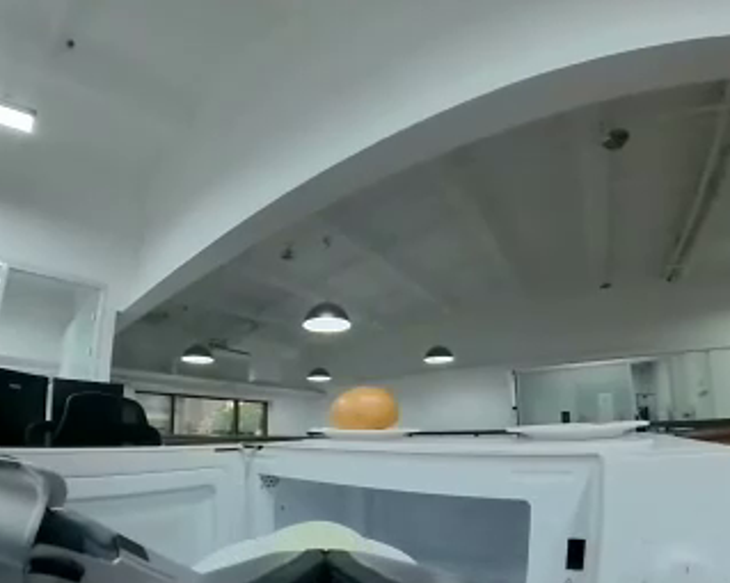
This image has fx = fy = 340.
Input: Along the viewing direction, how far away is the spot at pixel (56,156)? No need to be exact. Tell me briefly.
Output: Estimated at 2.6 metres.
Input: The spot at pixel (56,156) from the spot at pixel (390,101), distance? No need to be exact. Tell me briefly.
Output: My estimate is 3.3 metres.
Input: How far away from the viewer does the spot at pixel (390,101) sit? No need to be exact. Tell me briefly.
Output: The spot at pixel (390,101) sits about 1.5 metres away.
Input: which one is more distant the spot at pixel (312,142) or the spot at pixel (323,309)
Tell me briefly.
Output: Probably the spot at pixel (323,309).
Input: What's the camera-distance offset of the spot at pixel (124,282) beyond the spot at pixel (410,490)? No need to be exact. Tell me briefly.
Output: Approximately 2.8 metres.
